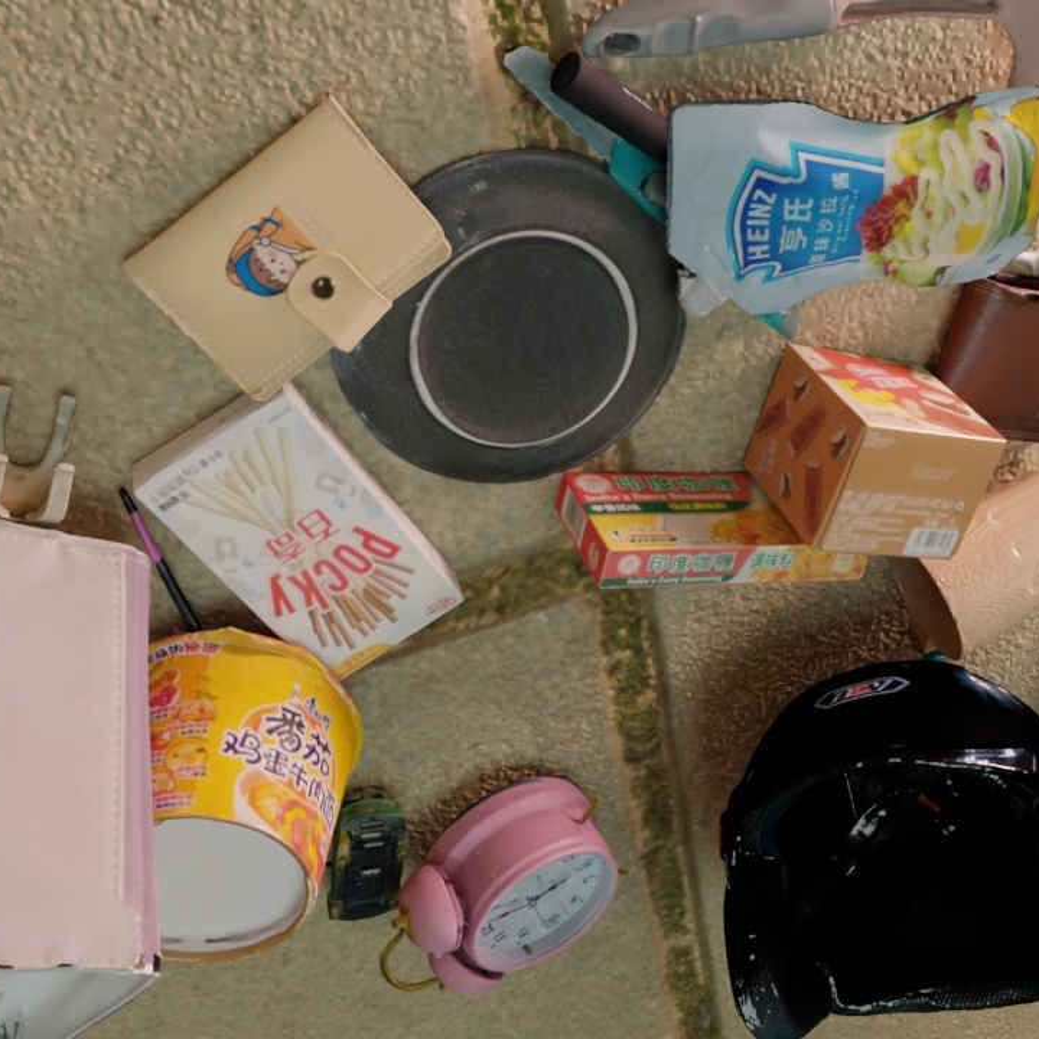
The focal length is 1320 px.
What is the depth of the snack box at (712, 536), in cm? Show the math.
Opposite edges: (580, 556), (866, 556)
Physical size ≈ 15.5 cm
Size in pixels = 866 - 580 = 286 px
Distance = focal length · physical size / size in pixels = 1320 · 15.5 / 286 = 71.5 cm
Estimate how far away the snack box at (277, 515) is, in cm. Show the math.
Opposite edges: (197, 422), (396, 646)
Physical size ≈ 14.8 cm
Size in pixels = √((396 - 197)² + (646 - 422)²) = 300 px
Distance = focal length · physical size / size in pixels = 1320 · 14.8 / 300 = 65.1 cm
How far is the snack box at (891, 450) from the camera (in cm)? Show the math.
Opposite edges: (762, 407), (987, 490)
Physical size ≈ 13.0 cm
Size in pixels = √((987 - 762)² + (490 - 407)²) = 240 px
Distance = focal length · physical size / size in pixels = 1320 · 13.0 / 240 = 71.5 cm
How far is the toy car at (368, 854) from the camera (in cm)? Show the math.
Opposite edges: (377, 788), (352, 921)
Physical size ≈ 8.0 cm
Size in pixels = √((377 - 352)² + (921 - 788)²) = 135 px
Distance = focal length · physical size / size in pixels = 1320 · 8.0 / 135 = 78.2 cm
